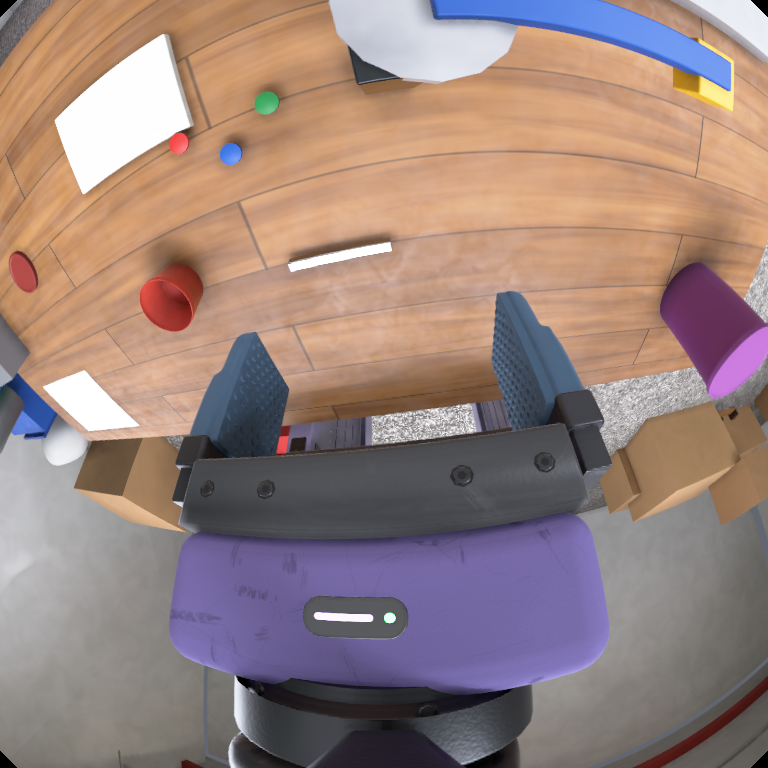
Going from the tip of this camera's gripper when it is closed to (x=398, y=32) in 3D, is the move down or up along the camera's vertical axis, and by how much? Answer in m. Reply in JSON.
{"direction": "up", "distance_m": 0.174}

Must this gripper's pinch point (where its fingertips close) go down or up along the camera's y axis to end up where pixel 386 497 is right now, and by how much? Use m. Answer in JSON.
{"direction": "down", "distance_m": 0.039}

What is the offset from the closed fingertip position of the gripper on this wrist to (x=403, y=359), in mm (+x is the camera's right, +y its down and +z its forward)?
(33, -24, 385)

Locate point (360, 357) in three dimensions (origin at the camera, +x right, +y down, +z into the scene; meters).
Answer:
(-0.038, -0.042, 0.510)

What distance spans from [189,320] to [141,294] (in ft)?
0.270

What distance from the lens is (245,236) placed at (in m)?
0.344

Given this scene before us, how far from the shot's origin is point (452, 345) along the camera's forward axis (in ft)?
1.618

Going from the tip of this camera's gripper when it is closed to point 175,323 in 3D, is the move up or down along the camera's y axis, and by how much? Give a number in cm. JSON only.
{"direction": "up", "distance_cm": 7.2}

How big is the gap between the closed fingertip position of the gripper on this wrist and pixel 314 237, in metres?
0.287

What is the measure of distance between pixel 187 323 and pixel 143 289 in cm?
8.3

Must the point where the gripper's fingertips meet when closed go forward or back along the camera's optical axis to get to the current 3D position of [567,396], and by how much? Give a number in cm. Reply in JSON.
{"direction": "back", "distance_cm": 5.7}

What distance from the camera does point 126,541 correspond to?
2.747m

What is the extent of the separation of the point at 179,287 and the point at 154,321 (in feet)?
0.285

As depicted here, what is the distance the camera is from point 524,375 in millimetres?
91

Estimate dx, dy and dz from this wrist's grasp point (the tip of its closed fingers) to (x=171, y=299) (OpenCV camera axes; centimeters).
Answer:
(-32.1, -11.2, 27.0)

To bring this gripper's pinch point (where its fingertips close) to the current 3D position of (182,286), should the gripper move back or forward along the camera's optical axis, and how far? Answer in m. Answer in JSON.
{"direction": "forward", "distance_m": 0.207}

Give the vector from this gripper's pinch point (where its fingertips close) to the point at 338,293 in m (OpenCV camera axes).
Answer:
(-0.059, -0.106, 0.287)

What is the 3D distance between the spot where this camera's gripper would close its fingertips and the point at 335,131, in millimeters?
280

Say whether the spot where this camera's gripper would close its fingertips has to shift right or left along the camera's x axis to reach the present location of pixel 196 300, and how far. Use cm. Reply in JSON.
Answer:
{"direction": "left", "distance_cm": 25.1}

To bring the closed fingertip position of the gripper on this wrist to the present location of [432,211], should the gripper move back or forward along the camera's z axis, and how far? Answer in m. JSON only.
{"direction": "forward", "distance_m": 0.201}
